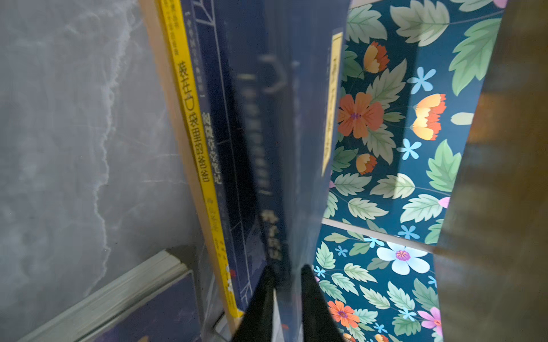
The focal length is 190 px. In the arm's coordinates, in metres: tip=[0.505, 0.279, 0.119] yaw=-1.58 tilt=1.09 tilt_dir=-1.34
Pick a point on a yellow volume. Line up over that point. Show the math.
Yellow volume: pixel (174, 16)
Spot straight below the gripper: (165, 222)
Gap right in the image ≈ -0.008 m (measured parallel to the ground, though from here the point appears right of the landing spot)
Gap up in the image ≈ 0.109 m
Image right, in the arm's axes = (cos(yaw), sin(yaw)) = (cos(-1.58), sin(-1.58)) = (-0.009, -1.000)
Image up, in the arm's axes = (-sin(yaw), cos(yaw)) = (1.000, -0.009)
Move = gap right * image right + gap up * image up = -0.008 * (-0.009, -1.000) + 0.109 * (1.000, -0.009) = (0.109, 0.007) m
Target = tip + move = (0.505, 0.279) + (0.109, 0.007) = (0.614, 0.286) m
Distance to move = sqrt(0.109^2 + 0.007^2) = 0.109 m
Lined up before the move (within 0.02 m)? 0.109 >= 0.02, so no
